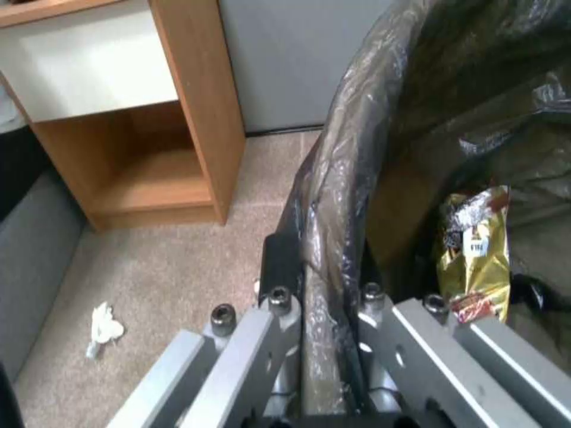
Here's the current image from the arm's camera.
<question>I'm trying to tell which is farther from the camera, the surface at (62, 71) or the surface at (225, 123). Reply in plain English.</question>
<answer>I think the surface at (225, 123).</answer>
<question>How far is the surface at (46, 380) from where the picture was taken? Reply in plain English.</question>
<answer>I'd say 62.4 centimeters.</answer>
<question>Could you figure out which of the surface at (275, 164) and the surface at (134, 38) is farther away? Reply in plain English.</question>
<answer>That's the surface at (275, 164).</answer>
